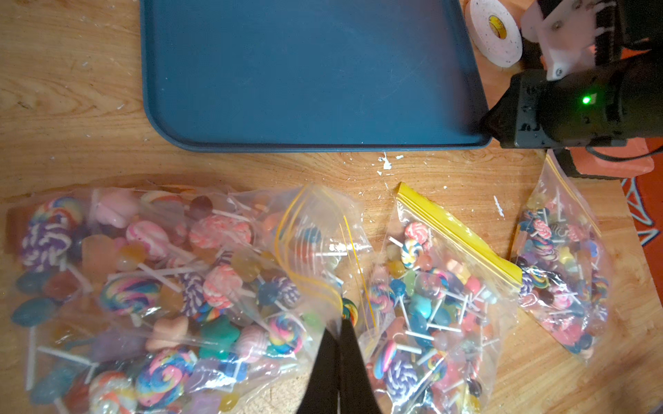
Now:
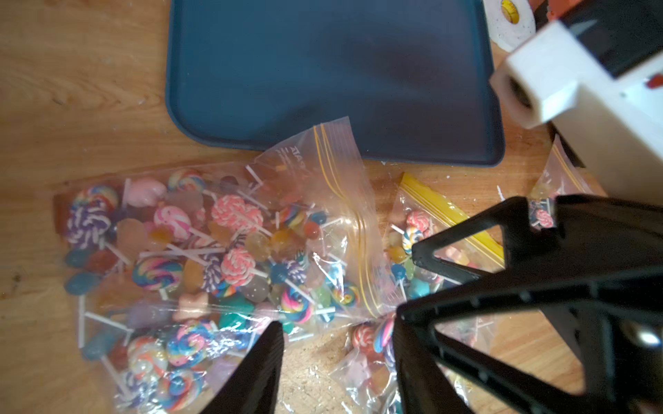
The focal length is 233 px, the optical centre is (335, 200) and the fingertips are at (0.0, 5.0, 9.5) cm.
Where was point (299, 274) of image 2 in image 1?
[293, 291]
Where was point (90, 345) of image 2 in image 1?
[40, 386]
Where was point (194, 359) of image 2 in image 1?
[169, 396]
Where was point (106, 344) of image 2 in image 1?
[61, 383]
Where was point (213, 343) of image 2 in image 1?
[192, 376]
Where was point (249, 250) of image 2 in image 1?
[235, 268]
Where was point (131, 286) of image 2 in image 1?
[96, 311]
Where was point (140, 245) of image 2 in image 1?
[109, 265]
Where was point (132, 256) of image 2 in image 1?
[98, 278]
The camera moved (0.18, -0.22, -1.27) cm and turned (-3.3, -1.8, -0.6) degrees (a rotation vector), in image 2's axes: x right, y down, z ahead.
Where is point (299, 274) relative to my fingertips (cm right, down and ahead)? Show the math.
In image 1: (293, 291)
Lens distortion: small
With the camera's turn undone = (293, 291) rotated by (3.3, 1.8, 0.6) degrees = (300, 275)
Disparity in x = 300 - 299 = 1 px, too small to triangulate
Depth by eye ≈ 17.9 cm
Right of the camera ≈ -2.7 cm
Down from the camera ≈ 5.4 cm
Offset = (right, down, depth) - fingertips = (-2.7, 5.4, 17.9) - (0.0, 5.0, 9.5) = (-2.7, 0.4, 8.4) cm
Would the fingertips close on that exact spot? no
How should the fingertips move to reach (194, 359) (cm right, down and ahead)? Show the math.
In image 1: (169, 396)
Lens distortion: small
With the camera's turn undone = (169, 396) rotated by (3.3, 1.8, 0.6) degrees = (185, 369)
Disparity in y = 369 - 359 = 10 px
Pixels from centre = 369 - 200 = 169 px
Depth = (focal length × move down - pixels from centre × move ahead) / disparity = (233 × (-0.22) - 169 × (-1.27)) / 10 = (-51.26 - (-214.63)) / 10 = 163.37 / 10 = 16.3 cm
Right of the camera ≈ -9.8 cm
Down from the camera ≈ 10.4 cm
Offset = (right, down, depth) - fingertips = (-9.8, 10.4, 16.3) - (0.0, 5.0, 9.5) = (-9.8, 5.4, 6.8) cm
Would the fingertips close on that exact spot? no
